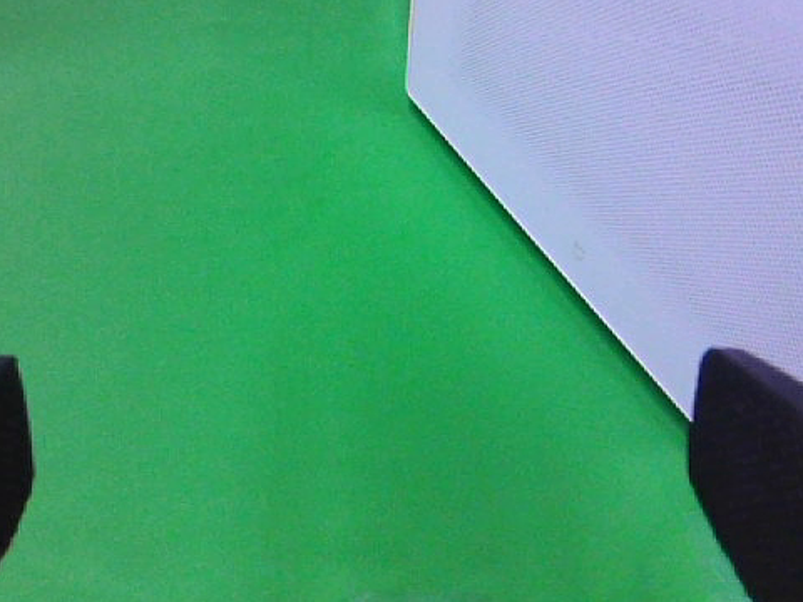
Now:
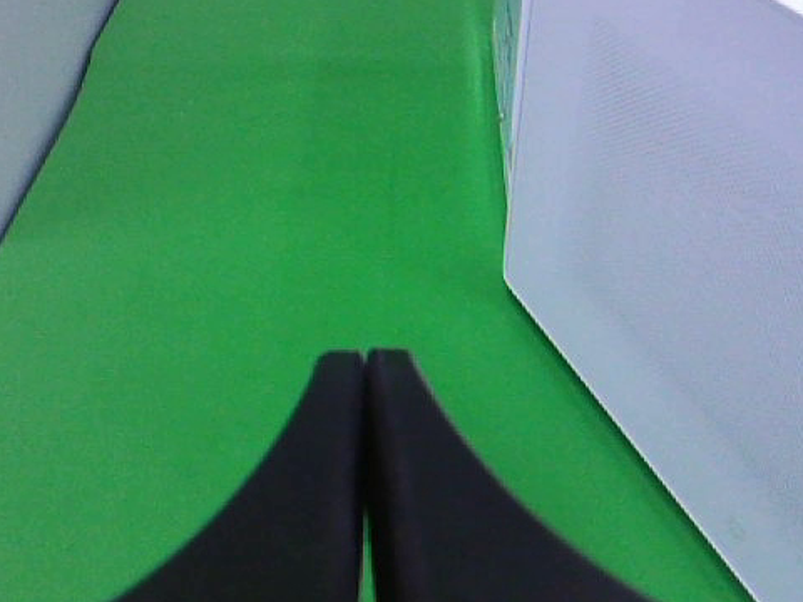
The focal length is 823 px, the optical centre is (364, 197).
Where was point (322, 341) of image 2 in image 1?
[245, 145]
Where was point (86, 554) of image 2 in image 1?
[35, 302]
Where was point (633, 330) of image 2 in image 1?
[505, 104]
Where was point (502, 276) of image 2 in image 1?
[405, 92]
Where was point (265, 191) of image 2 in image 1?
[192, 27]
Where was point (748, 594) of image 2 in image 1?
[589, 316]
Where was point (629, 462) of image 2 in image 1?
[502, 228]
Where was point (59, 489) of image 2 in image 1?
[8, 255]
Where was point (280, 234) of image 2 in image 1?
[207, 62]
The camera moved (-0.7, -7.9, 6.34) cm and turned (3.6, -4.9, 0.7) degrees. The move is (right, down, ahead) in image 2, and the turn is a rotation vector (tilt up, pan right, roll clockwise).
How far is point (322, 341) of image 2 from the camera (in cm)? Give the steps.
Match in image 1: (245, 145)
Lens distortion: small
Corrected for the turn = (245, 145) rotated by (-3.6, 4.9, -0.7) degrees = (316, 198)
Parallax in y = 198 − 341 = -143 px
Pixels from centre = 198 − 197 = 1 px
Depth = (focal length × move down − pixels from centre × move ahead) / parallax = (823 × (-7.9) − 1 × 6.34) / (-143) = (-6501.7 − 6.34) / (-143) = -6508.04 / (-143) = 45.5 cm
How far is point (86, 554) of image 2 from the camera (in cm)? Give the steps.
Match in image 1: (35, 302)
Lens distortion: small
Corrected for the turn = (35, 302) rotated by (-3.6, 4.9, -0.7) degrees = (113, 355)
Parallax in y = 355 − 554 = -199 px
Pixels from centre = 355 − 197 = 158 px
Depth = (focal length × move down − pixels from centre × move ahead) / parallax = (823 × (-7.9) − 158 × 6.34) / (-199) = (-6501.7 − 1001.72) / (-199) = -7503.42 / (-199) = 37.7 cm
